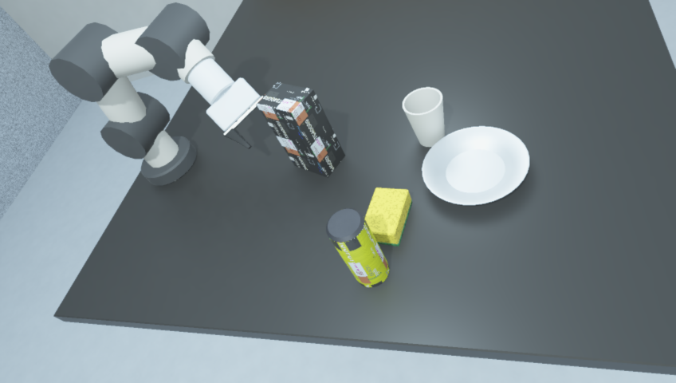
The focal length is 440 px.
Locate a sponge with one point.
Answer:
[388, 215]

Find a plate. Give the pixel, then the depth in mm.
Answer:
(475,165), 721 mm

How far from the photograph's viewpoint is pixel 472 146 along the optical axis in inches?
29.35

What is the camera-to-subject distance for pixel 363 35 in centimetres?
109.9

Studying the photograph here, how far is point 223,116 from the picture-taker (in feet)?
2.711

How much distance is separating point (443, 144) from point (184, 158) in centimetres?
56.7

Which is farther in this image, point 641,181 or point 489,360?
point 489,360

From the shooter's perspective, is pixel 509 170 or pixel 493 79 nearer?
pixel 509 170

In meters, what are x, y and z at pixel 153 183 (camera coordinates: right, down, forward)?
(-0.417, -0.017, 0.998)

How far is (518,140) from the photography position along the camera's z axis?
70.0 cm

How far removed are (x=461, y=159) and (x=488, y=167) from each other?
0.155 ft

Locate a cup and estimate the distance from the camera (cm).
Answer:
(429, 120), 73.1 cm

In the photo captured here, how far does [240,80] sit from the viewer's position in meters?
0.822

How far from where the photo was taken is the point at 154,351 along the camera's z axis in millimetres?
1832

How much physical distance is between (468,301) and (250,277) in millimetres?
356

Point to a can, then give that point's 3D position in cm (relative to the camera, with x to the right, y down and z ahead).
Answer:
(358,246), at (2.6, 7.2, 57.1)

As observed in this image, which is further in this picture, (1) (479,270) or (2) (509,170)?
(2) (509,170)

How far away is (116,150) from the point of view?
0.941 m

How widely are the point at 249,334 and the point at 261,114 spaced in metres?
0.535

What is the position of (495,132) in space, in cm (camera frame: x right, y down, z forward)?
(26.1, -9.8, 73.1)

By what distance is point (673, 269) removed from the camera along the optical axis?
52.8 centimetres
